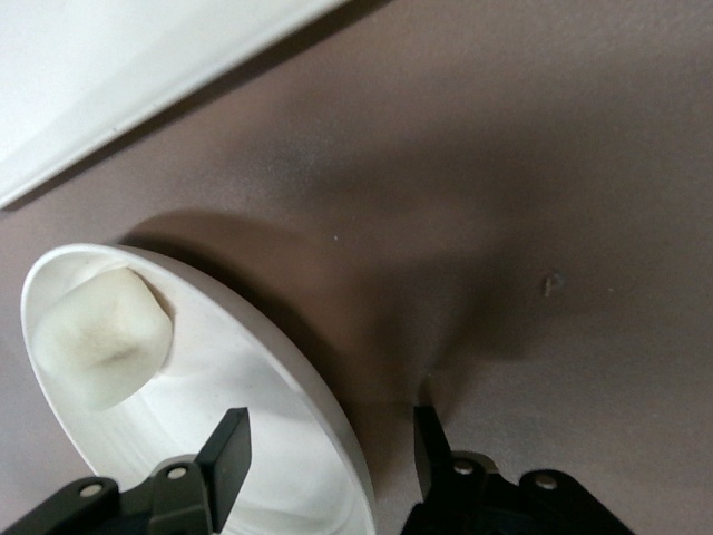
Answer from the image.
| distance camera to the bun | 184 millimeters |
| the bun lateral offset from jaws | left 100 millimeters |
| vertical error from the gripper's centerline to the bun, wrist view | up 27 millimeters |
